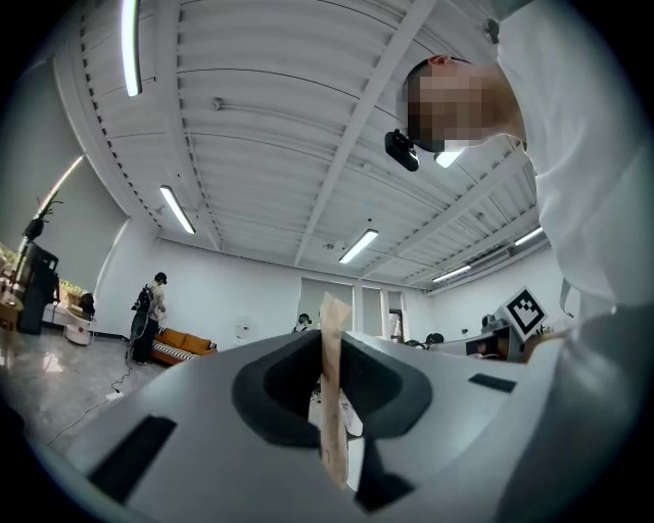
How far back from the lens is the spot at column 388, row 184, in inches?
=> ~70.2 in
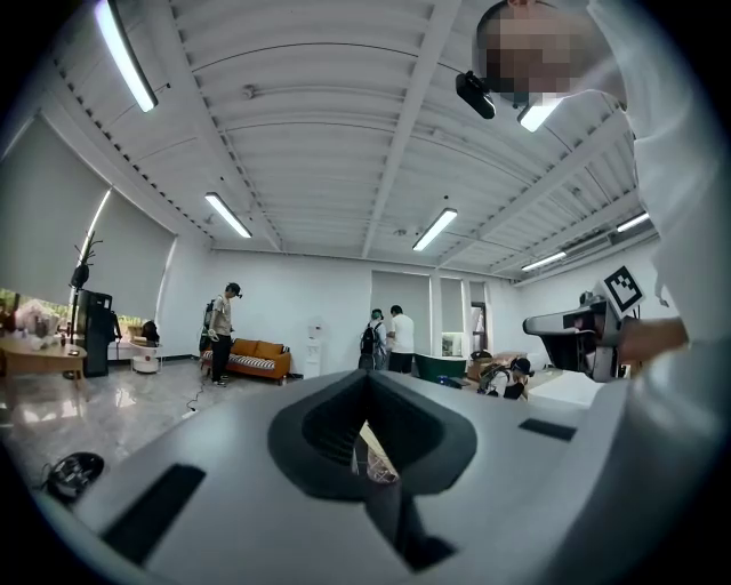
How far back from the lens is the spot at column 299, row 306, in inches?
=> ~138.7 in
